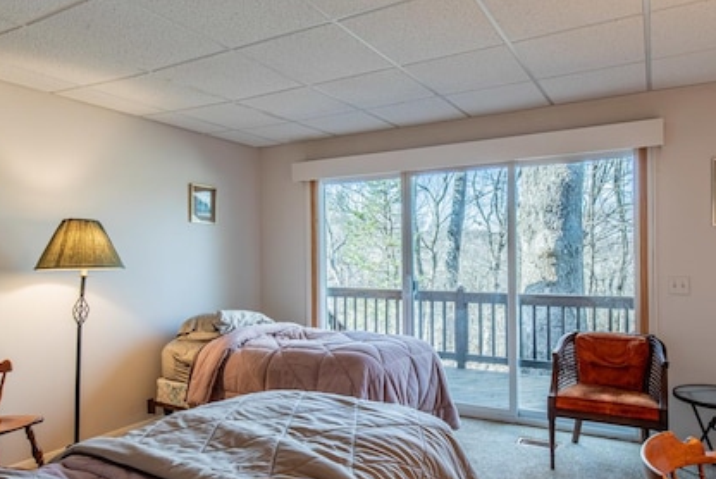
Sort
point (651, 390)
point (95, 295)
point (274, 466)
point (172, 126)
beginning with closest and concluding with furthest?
point (274, 466) < point (651, 390) < point (95, 295) < point (172, 126)

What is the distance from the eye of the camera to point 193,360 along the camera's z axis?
3.74m

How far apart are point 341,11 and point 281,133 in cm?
237

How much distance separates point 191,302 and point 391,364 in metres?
2.09

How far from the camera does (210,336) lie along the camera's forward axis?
12.7 ft

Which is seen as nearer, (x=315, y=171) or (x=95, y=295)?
(x=95, y=295)

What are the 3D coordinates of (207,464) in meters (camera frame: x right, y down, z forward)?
(-0.46, 0.69, 1.53)

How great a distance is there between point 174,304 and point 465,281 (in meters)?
2.45

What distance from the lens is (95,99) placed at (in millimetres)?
3582

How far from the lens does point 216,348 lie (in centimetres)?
351

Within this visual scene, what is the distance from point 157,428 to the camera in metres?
1.88

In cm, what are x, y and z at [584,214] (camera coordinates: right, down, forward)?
(174, -19, 367)

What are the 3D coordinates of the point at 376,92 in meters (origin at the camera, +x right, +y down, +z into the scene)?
(0.13, -1.00, 3.41)

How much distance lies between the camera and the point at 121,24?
8.03 feet

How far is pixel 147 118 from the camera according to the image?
13.3 ft

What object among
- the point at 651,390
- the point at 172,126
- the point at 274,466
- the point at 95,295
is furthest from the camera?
the point at 172,126

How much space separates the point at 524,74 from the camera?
3052 millimetres

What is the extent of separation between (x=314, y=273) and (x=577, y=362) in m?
2.51

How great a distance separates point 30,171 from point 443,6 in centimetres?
278

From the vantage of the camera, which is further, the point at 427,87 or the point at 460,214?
the point at 460,214

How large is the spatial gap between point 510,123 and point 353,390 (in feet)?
7.86

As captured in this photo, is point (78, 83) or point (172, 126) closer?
point (78, 83)

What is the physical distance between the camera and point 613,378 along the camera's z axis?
315cm
